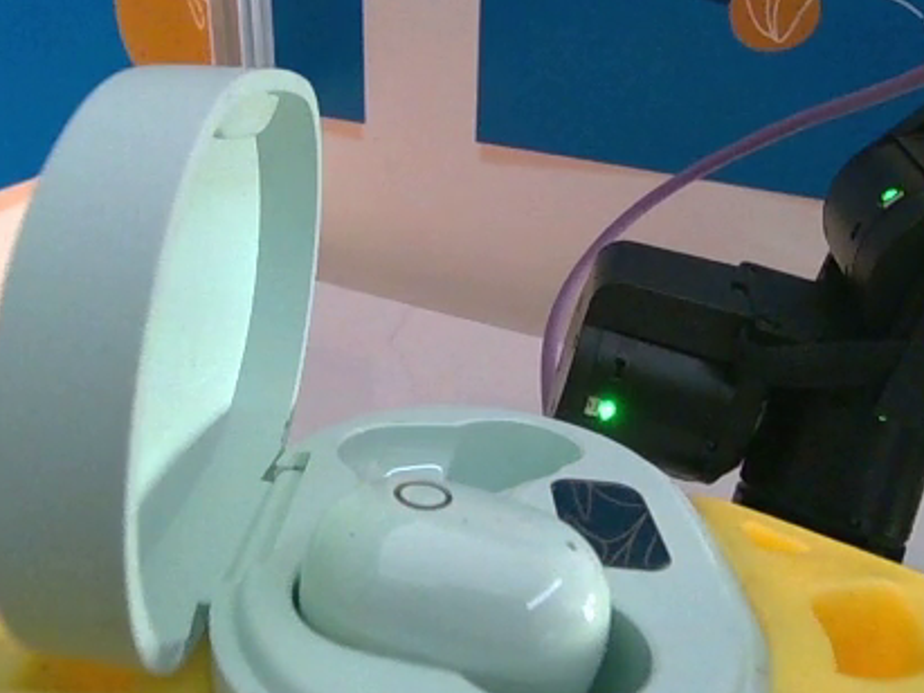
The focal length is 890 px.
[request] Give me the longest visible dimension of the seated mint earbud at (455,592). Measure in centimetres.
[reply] ~2.3 centimetres.
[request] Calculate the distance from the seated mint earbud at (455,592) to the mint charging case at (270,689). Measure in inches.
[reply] ~0.5 inches.
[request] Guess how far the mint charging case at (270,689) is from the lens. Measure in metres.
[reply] ~0.056 metres.
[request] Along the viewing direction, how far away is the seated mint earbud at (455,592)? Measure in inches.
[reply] ~2.4 inches.
